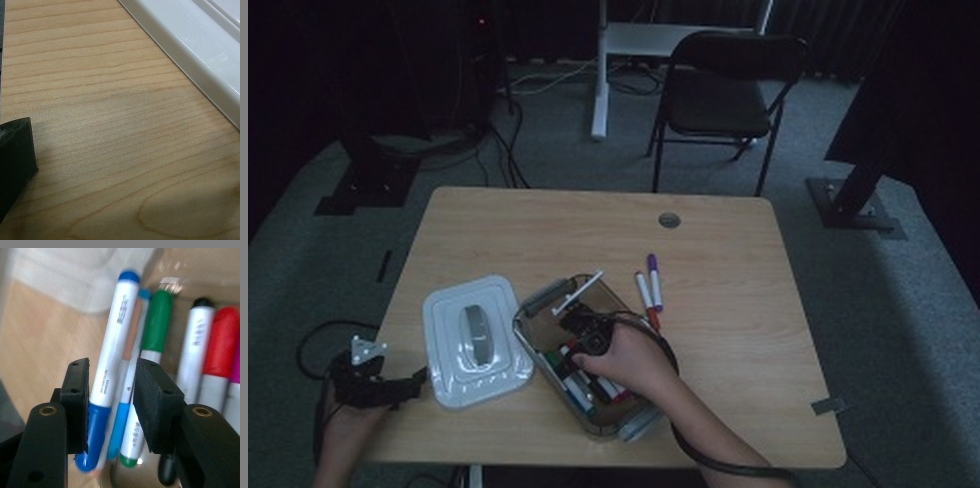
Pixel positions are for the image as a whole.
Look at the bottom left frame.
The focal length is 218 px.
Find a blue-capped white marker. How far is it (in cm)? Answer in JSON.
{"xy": [116, 332], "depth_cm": 14.2}
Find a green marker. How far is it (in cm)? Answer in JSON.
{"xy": [153, 323], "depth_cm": 16.1}
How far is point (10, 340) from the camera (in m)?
0.234
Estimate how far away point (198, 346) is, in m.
0.148
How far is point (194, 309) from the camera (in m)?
0.152
